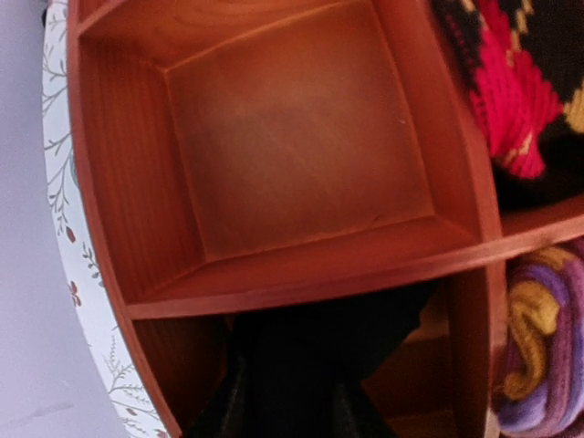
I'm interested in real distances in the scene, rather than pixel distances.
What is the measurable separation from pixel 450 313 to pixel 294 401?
0.059 m

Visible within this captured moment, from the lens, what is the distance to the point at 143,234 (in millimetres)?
85

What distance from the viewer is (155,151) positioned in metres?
0.098

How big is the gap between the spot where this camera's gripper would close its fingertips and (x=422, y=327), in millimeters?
48

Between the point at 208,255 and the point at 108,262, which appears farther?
the point at 208,255

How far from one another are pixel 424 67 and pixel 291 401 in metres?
0.086

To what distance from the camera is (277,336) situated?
84mm

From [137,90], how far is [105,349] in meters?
0.143

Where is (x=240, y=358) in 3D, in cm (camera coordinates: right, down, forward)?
(-1.5, 4.5, 8.9)

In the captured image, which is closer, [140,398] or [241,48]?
[241,48]

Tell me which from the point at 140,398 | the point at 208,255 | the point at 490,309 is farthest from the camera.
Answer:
the point at 140,398

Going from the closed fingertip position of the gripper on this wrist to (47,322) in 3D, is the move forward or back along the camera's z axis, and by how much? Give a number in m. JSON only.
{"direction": "forward", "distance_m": 0.074}

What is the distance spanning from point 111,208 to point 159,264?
0.023m

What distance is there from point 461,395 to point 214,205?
11.0 cm

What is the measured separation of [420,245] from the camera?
2.43 inches

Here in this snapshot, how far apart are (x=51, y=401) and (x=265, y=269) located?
0.691 feet

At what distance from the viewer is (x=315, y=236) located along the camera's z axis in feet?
0.339

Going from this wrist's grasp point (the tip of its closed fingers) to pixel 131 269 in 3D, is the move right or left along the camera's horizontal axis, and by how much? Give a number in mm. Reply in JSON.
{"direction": "left", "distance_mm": 43}

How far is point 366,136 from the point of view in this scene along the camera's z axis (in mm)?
95

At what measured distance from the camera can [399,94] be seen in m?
0.091

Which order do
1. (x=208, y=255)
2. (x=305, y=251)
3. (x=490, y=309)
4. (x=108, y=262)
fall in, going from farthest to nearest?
(x=208, y=255), (x=305, y=251), (x=108, y=262), (x=490, y=309)

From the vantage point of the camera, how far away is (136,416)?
151 millimetres

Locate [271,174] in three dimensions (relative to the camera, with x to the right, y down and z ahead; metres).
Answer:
(-0.006, -0.014, 0.105)

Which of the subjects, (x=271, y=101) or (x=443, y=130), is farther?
(x=271, y=101)

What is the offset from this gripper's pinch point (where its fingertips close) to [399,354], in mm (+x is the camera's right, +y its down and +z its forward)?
(40, -1, 7)

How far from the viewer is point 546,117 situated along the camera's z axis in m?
0.048

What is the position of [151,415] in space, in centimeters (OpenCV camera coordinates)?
(-8.2, 12.0, 14.7)
